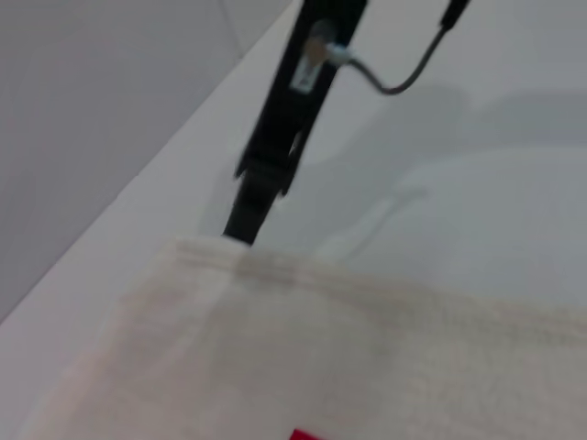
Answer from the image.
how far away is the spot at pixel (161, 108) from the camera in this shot 47.9 cm
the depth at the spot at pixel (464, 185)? 34.7 cm
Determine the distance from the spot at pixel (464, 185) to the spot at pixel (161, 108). 26.4 cm
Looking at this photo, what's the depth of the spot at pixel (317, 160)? 41.0 cm
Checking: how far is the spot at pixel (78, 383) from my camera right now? 32.4 cm
